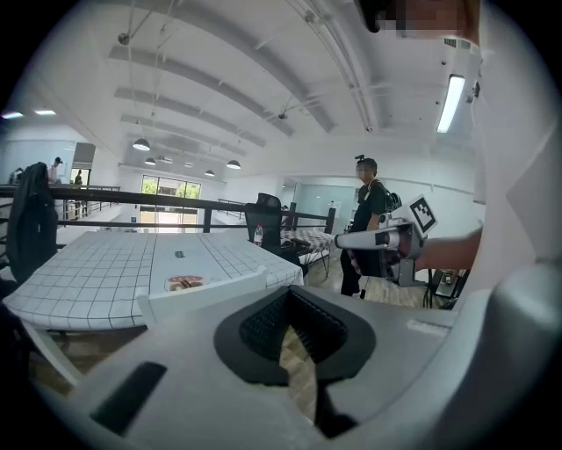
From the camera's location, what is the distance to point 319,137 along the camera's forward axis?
11.440ft

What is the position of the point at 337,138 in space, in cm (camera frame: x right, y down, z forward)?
(148.5, -237.4, 318.3)

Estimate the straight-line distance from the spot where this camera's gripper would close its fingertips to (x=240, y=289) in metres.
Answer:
0.33

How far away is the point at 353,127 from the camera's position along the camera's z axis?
107.57 inches

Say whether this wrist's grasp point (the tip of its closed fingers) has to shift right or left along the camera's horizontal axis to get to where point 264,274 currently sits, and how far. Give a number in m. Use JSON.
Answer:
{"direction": "left", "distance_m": 0.073}

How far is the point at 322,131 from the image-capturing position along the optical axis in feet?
10.85

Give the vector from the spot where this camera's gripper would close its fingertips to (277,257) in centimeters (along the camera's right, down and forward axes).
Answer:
(-5.3, 15.9, 71.4)

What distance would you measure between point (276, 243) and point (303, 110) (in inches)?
126.32

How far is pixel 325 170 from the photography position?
10.988ft

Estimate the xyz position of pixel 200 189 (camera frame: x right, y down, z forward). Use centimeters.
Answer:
(-369.8, -151.3, 521.7)

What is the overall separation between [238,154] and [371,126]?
187.31 inches

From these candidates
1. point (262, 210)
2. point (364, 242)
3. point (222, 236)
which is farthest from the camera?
point (262, 210)

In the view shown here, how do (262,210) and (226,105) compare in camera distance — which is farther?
(226,105)

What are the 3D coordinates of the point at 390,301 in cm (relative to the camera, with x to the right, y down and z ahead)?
(162.2, 118.8, 153.7)

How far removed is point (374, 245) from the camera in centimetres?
18.0

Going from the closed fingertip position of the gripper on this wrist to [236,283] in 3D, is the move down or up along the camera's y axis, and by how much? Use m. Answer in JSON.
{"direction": "down", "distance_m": 0.118}

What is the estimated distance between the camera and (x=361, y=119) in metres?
2.26

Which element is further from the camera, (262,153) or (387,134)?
(262,153)

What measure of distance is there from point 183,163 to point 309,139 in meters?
5.14

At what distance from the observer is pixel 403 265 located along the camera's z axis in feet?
0.53

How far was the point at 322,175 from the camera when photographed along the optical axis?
11.122 ft

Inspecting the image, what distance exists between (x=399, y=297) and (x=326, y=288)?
1.30 metres

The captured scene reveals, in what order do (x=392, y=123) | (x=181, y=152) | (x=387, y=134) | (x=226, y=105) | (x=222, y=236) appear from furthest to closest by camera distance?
(x=181, y=152)
(x=226, y=105)
(x=387, y=134)
(x=392, y=123)
(x=222, y=236)

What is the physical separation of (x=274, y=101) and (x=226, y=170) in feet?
12.38

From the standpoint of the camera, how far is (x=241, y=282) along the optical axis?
36.3 centimetres

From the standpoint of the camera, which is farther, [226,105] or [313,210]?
[313,210]

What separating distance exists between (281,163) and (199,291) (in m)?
4.49
